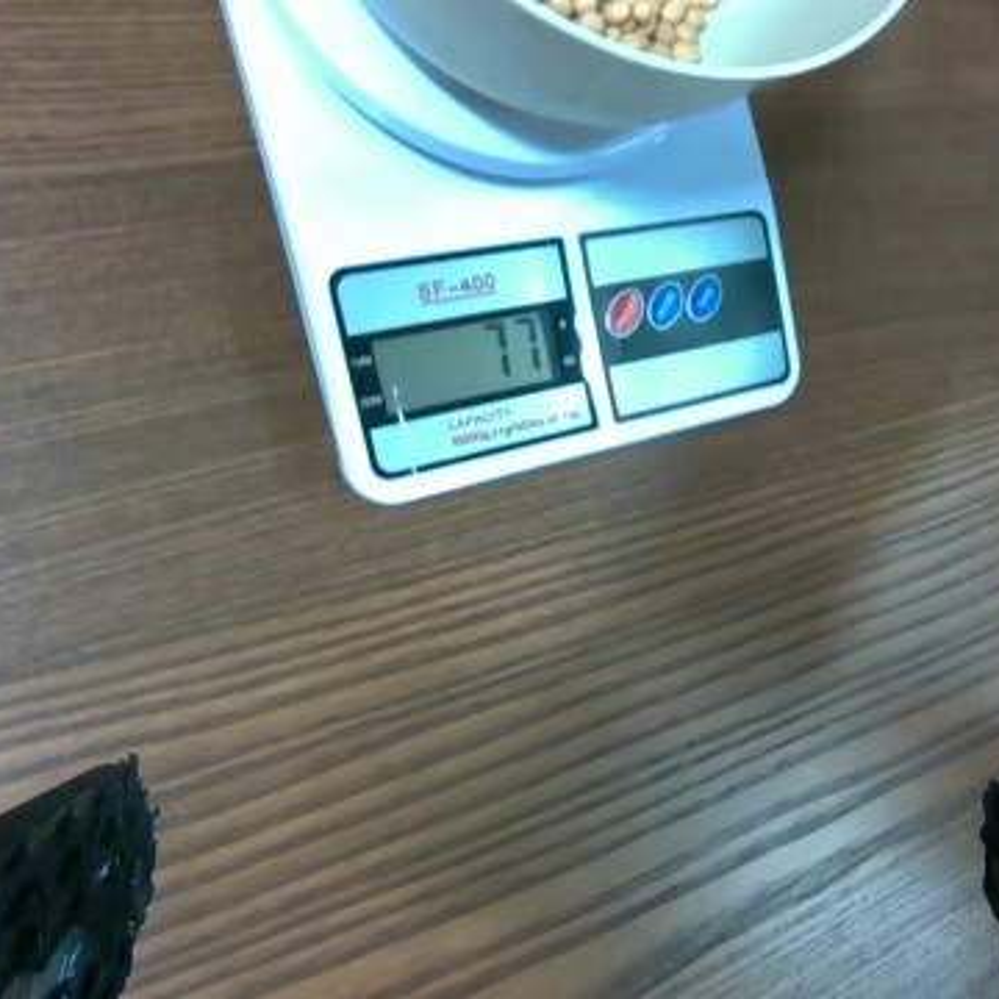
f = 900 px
Which is nearer to the fingertips of the gripper, the white bowl @ (x=498, y=43) or the white scale @ (x=542, y=265)?
1. the white scale
2. the white bowl
2. the white bowl

